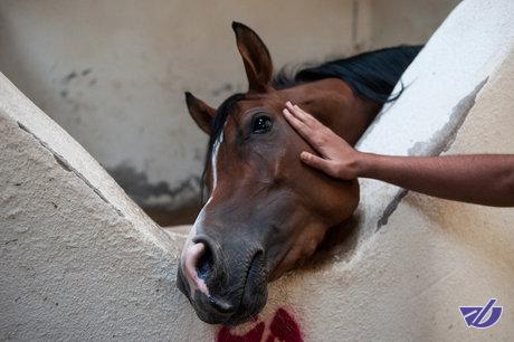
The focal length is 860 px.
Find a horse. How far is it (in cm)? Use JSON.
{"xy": [273, 174], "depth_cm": 153.4}
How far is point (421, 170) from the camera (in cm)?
152.0
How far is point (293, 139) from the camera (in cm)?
157.4
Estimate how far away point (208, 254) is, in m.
1.408
